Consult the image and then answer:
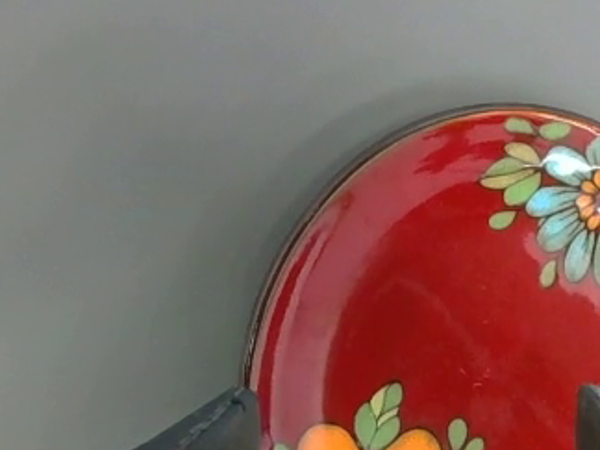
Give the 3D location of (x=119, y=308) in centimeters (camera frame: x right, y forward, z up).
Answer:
(-4.4, 18.4, -2.1)

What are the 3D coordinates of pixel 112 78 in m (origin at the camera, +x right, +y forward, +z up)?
(-0.045, 0.190, 0.035)

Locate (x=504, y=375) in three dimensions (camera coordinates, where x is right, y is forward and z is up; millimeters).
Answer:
(58, 196, -42)

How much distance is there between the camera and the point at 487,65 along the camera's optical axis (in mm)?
213

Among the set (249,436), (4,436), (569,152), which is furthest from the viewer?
(569,152)

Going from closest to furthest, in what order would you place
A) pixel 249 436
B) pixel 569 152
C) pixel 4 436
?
pixel 249 436
pixel 4 436
pixel 569 152

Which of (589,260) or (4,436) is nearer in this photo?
(4,436)

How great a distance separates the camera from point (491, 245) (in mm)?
198

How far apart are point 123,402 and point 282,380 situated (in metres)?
0.04

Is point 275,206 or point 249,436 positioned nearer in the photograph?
point 249,436

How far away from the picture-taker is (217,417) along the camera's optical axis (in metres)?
0.13

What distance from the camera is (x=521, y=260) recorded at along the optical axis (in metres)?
0.20

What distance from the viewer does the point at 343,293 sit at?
18.8 cm

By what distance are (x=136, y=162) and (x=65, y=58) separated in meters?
0.03

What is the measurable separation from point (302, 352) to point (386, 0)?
101 mm

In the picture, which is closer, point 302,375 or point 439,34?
point 302,375

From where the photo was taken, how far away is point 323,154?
0.654ft

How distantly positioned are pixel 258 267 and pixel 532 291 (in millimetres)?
77

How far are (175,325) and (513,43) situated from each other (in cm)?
12.7

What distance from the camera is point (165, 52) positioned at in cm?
19.4

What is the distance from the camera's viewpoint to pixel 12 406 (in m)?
0.18

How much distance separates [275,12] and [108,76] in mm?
46

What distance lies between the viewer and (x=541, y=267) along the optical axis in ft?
0.66
